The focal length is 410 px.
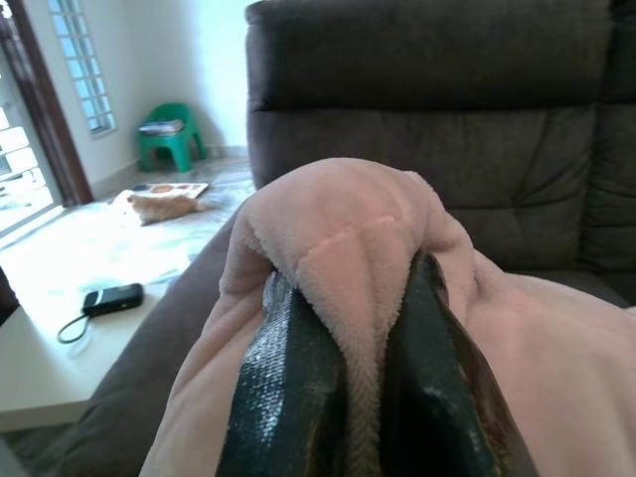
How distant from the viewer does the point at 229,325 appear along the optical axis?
0.116 meters

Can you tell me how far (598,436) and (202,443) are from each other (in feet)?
0.276

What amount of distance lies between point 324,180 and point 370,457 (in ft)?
0.156

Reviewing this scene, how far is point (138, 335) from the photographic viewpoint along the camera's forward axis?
18.59 inches

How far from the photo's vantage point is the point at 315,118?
82.9 cm

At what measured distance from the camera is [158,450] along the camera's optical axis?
97mm

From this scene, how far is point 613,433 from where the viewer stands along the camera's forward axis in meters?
0.083

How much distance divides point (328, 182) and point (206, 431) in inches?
2.53

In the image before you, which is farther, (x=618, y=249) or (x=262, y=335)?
(x=618, y=249)

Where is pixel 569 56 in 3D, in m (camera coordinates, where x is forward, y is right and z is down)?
(0.770, 0.472, -0.346)

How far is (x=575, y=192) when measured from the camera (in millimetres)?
822

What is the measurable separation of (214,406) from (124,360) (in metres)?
0.400

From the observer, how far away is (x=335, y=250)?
0.065 metres

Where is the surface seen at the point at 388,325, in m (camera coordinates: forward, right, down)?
(0.062, 0.010, 0.013)

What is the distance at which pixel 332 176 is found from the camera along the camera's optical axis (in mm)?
78

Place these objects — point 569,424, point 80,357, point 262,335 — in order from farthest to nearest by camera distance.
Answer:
1. point 80,357
2. point 569,424
3. point 262,335

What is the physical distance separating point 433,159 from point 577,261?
378 mm

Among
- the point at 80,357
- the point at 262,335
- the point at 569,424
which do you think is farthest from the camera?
the point at 80,357

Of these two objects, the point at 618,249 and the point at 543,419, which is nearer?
the point at 543,419

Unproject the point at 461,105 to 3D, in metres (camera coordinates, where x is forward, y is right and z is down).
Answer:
(0.809, 0.278, -0.264)

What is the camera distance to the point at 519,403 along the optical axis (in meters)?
0.088

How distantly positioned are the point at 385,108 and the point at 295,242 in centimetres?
80.8
